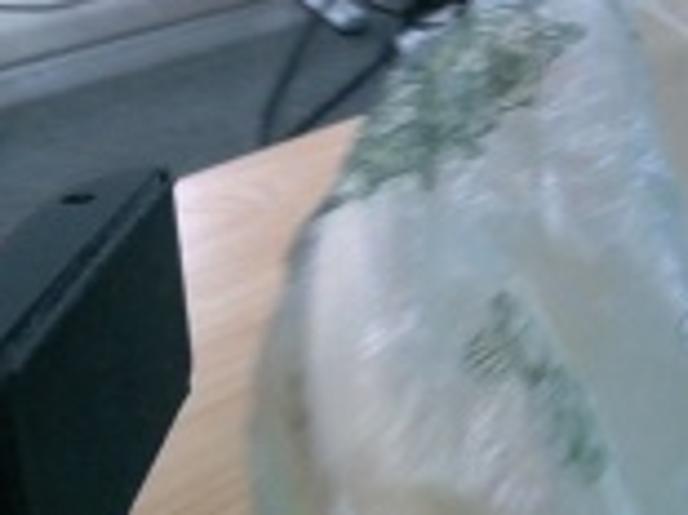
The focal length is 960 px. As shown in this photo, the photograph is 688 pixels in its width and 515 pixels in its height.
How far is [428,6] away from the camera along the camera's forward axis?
6.557ft

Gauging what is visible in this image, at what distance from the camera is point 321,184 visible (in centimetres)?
58.6

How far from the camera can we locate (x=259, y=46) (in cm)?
195.7

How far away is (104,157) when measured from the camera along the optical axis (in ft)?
5.45

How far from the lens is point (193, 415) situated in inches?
17.89

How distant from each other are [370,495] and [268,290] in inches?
15.86

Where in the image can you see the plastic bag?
(601, 370)

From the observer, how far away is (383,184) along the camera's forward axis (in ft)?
0.51

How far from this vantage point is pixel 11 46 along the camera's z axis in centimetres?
192.6

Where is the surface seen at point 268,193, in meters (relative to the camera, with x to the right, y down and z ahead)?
(-0.042, -0.038, 0.579)

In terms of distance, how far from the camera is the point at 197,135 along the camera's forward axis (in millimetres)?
1721

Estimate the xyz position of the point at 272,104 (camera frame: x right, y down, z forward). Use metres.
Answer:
(-0.121, -0.279, 1.784)
